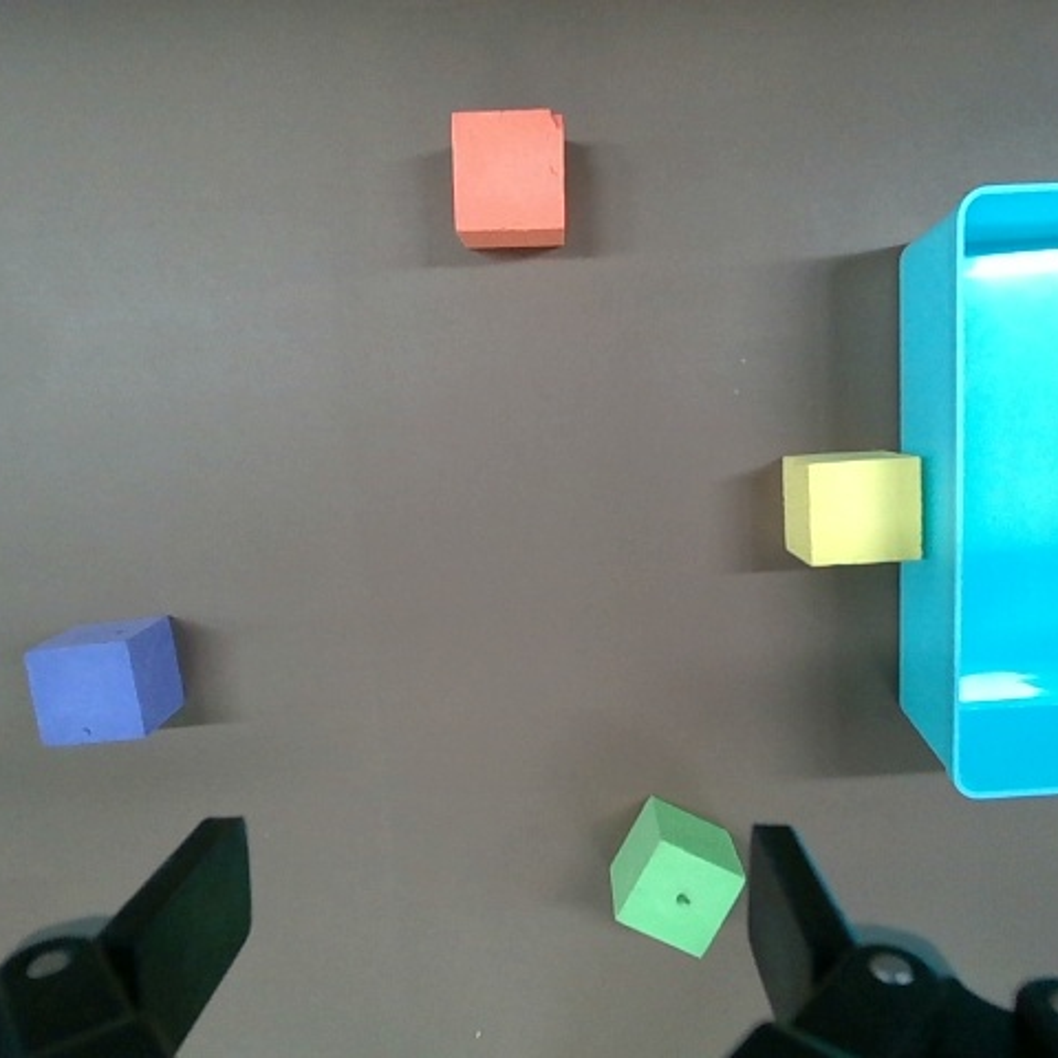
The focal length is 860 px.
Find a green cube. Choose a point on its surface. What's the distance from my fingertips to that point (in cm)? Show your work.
Where the fingertips would meet: pixel (506, 843), depth ≈ 16.4 cm
Green cube: pixel (679, 876), depth ≈ 51.7 cm
Ahead = object depth - fingertip depth = 51.7 - 16.4 = 35.3 cm
Right of the fingertips ≈ 8.2 cm
Down from the fingertips ≈ 14.9 cm
Straight-line distance = √(ahead² + right² + down²) = √(35.3² + 8.2² + 14.9²) = 39.2 cm
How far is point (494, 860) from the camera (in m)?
0.579
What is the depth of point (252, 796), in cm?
57.2
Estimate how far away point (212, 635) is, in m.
0.554
